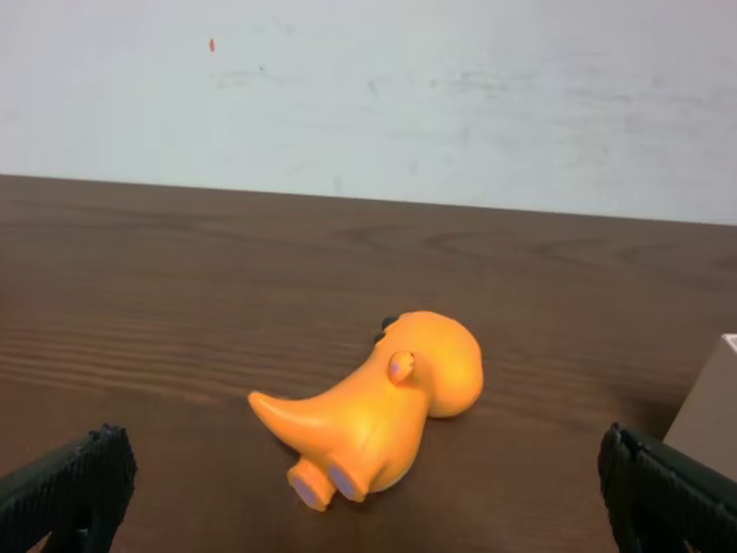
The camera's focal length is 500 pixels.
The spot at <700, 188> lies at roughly 58.3 centimetres from the camera.
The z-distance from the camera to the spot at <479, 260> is 50.3 centimetres.
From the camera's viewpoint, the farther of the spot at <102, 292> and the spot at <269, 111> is the spot at <269, 111>.
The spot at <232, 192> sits 61.5 centimetres from the camera.
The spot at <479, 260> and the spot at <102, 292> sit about 35.0 centimetres from each other.
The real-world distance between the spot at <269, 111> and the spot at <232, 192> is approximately 11.4 centimetres.
